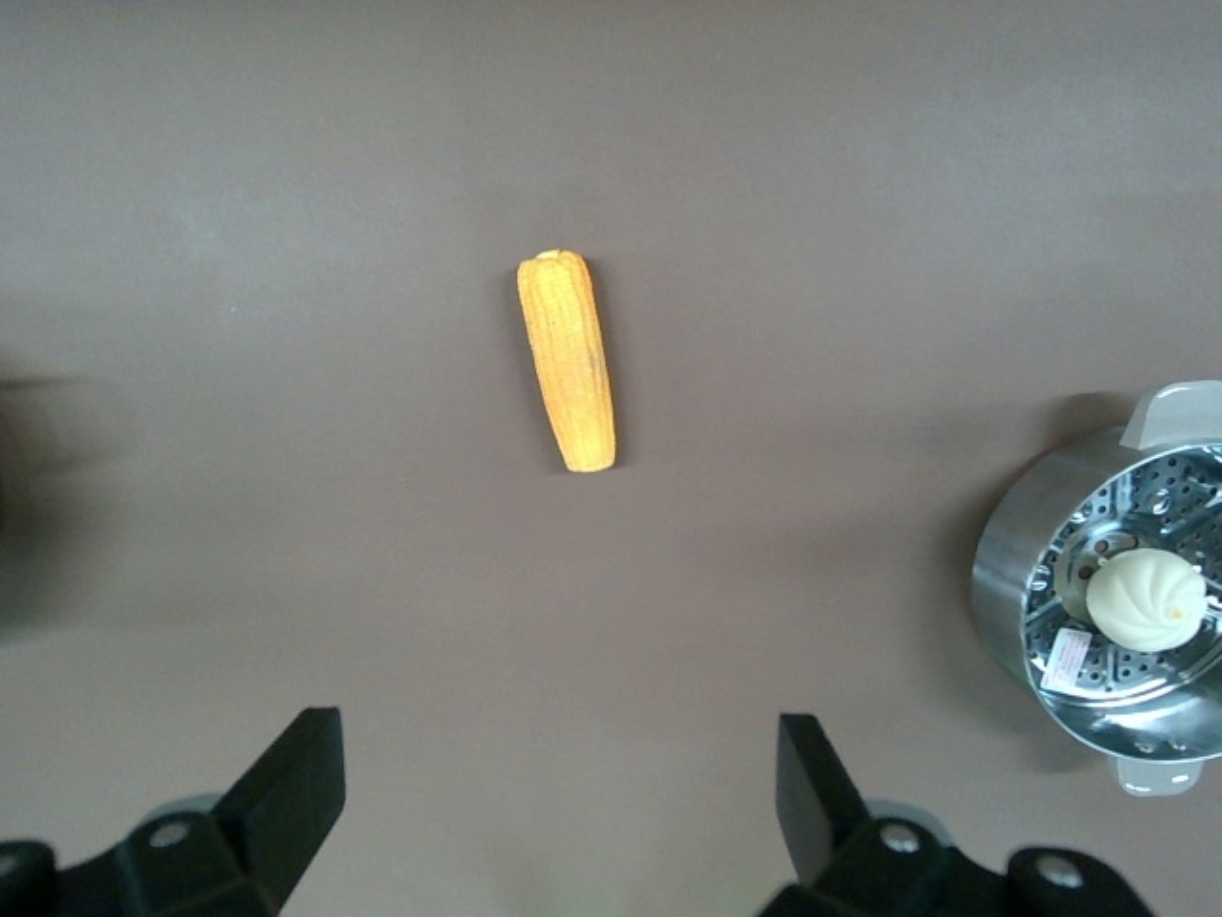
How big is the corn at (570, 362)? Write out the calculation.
Physical size: about 15.3 cm
Edges: (547, 253), (594, 470)
Size in the image = sqrt((594 - 547)^2 + (470 - 253)^2) = 222 px
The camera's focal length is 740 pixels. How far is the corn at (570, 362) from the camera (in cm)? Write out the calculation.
Distance from the camera = focal length * physical size / size in the image = 740 * 15.3 / 222 = 51.0 cm
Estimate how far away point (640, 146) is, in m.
0.517
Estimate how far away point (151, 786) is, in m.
0.625
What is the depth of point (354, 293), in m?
0.537
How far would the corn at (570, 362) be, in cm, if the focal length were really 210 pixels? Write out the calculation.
Distance from the camera = focal length * physical size / size in the image = 210 * 15.3 / 222 = 14.5 cm
